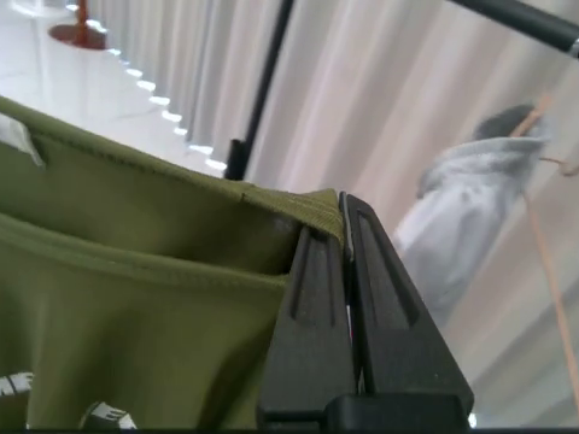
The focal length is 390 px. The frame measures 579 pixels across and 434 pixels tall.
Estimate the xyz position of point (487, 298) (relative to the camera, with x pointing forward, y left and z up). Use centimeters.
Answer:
(115.2, -60.4, -24.7)

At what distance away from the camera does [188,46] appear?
6.459 feet

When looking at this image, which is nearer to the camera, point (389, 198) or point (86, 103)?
point (389, 198)

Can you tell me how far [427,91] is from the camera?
115.7 centimetres

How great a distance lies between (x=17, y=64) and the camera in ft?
7.26

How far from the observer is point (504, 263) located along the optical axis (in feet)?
3.55

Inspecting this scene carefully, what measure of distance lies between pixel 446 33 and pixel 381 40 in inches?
8.57

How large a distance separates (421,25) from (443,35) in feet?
0.24

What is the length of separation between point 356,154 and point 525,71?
0.61 meters

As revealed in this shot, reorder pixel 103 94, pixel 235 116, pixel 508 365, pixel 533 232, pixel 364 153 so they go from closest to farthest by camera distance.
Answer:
pixel 533 232, pixel 508 365, pixel 364 153, pixel 235 116, pixel 103 94

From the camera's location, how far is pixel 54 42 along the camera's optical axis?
2540mm

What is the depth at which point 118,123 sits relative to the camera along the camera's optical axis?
2059 millimetres

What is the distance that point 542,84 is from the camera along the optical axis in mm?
915

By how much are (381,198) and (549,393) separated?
0.78 metres

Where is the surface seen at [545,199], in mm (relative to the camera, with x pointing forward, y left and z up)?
(960, -657, 45)

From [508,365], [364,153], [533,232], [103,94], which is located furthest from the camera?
[103,94]

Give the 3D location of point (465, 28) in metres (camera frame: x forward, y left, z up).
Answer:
(1.023, -0.476, 0.512)

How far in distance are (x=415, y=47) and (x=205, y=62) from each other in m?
1.07

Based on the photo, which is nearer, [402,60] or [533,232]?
[533,232]

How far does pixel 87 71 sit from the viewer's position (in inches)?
93.75

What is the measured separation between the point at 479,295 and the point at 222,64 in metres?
1.45

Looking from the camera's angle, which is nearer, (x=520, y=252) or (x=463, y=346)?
(x=520, y=252)

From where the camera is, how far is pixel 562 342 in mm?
1033
